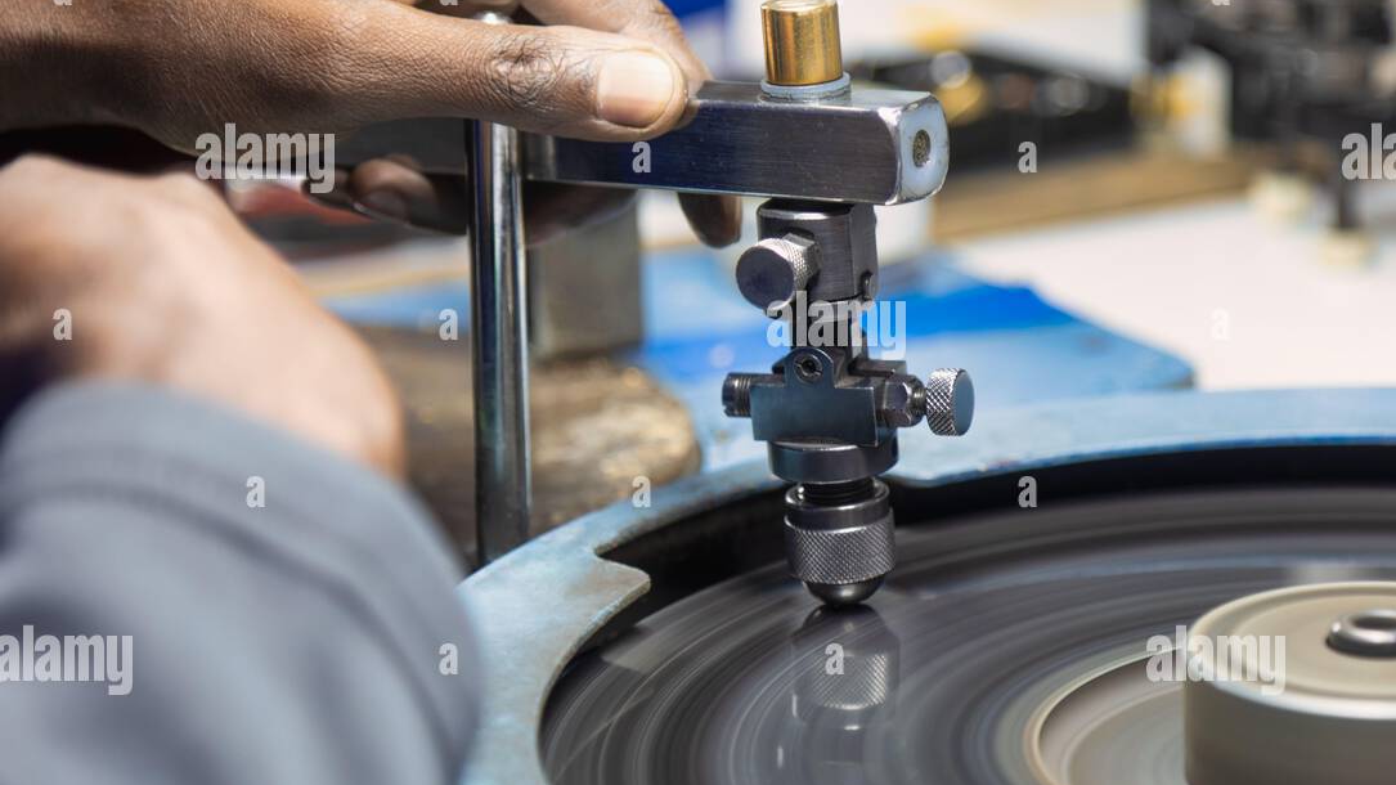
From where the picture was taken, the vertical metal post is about 76.5 cm away.
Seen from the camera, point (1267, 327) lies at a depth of 109.7 cm.
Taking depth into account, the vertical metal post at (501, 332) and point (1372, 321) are 41.4 cm apart.
